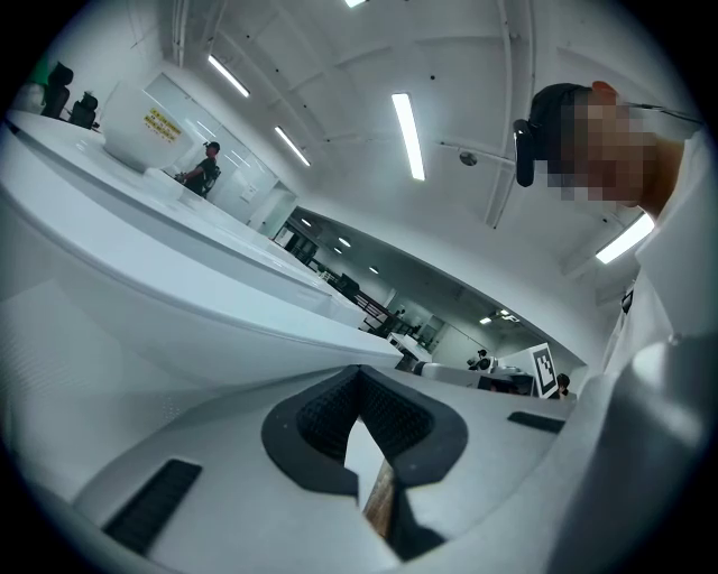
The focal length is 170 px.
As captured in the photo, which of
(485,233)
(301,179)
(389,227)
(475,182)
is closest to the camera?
(475,182)

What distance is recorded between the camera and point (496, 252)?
8.218 feet

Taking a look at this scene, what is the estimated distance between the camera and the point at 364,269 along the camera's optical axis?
4.887m

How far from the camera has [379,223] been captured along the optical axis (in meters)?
3.676

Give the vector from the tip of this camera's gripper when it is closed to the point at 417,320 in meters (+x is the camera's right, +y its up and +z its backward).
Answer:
(1.637, -0.956, -4.353)

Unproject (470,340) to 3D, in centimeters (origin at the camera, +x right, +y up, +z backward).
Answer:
(313.2, -158.5, -408.7)

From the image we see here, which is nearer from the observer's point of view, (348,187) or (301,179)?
(348,187)

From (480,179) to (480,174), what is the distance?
0.341 ft

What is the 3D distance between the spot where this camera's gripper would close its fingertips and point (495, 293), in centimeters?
333.0

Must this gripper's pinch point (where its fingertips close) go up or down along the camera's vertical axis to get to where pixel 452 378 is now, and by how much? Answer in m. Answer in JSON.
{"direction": "down", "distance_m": 0.044}

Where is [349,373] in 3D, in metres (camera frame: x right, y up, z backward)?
(-0.005, -0.057, -0.099)

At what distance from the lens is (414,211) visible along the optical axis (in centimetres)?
330.2

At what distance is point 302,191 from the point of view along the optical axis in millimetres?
5221

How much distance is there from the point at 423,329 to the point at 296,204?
17.965 ft

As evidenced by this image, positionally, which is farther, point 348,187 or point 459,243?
point 348,187

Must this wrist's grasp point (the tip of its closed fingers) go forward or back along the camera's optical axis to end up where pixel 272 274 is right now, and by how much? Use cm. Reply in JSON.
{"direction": "forward", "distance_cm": 4.0}

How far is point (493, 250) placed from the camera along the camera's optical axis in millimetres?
2539

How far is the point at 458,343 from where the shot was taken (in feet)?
13.834

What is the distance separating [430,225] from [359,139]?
94.69 inches

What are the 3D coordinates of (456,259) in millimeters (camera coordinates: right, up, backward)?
(1802, 444, -2853)

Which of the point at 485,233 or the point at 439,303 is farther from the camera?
the point at 439,303

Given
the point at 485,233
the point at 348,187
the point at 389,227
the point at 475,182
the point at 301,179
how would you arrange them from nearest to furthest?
1. the point at 475,182
2. the point at 485,233
3. the point at 389,227
4. the point at 348,187
5. the point at 301,179

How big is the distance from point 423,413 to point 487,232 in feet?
11.784

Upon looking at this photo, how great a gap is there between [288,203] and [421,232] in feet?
13.950

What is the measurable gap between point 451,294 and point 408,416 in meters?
4.822

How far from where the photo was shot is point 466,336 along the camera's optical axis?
4151mm

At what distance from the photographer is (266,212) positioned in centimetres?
470.9
